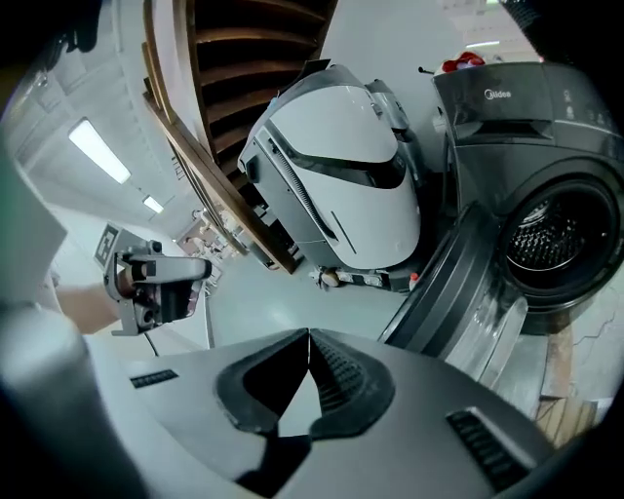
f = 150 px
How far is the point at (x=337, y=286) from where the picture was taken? 1.082 metres
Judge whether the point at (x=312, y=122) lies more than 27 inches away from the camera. No
